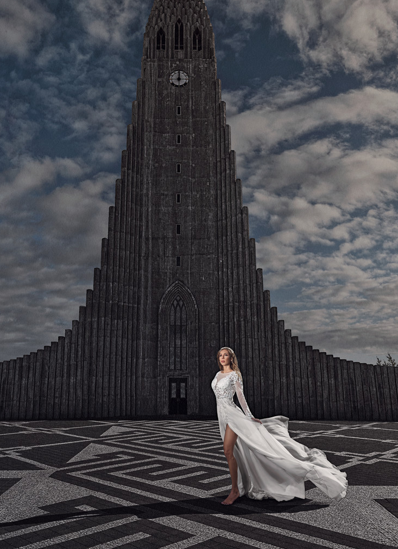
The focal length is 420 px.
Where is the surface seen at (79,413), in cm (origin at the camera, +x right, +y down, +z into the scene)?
(-764, 878, 2726)

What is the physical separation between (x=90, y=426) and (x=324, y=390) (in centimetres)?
1514

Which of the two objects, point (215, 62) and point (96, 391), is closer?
point (96, 391)

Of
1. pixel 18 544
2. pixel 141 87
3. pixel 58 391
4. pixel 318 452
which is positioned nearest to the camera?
pixel 18 544

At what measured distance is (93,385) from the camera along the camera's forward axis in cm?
2770

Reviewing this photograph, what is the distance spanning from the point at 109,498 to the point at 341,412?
77.1 ft

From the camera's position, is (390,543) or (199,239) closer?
(390,543)

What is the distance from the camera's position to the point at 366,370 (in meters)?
28.9

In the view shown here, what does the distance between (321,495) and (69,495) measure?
179 inches

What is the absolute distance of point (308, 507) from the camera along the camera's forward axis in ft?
23.8

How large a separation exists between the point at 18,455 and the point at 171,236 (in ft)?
65.9

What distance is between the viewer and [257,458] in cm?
769

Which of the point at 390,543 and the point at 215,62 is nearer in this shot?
the point at 390,543

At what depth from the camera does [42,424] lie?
23024mm

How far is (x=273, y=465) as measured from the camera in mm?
7652

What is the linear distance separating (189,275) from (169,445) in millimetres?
16419

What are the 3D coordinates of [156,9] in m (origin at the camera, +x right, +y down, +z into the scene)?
(-3.67, -22.78, 34.91)

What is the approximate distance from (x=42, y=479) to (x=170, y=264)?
21.7 meters

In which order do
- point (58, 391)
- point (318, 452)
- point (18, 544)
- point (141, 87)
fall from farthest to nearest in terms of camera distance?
point (141, 87) > point (58, 391) > point (318, 452) > point (18, 544)

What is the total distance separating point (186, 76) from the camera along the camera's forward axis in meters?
33.5

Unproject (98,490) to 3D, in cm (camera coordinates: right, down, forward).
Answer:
(-191, 409, 825)

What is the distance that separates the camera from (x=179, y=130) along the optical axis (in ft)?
106

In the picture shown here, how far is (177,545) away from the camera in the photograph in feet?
18.0
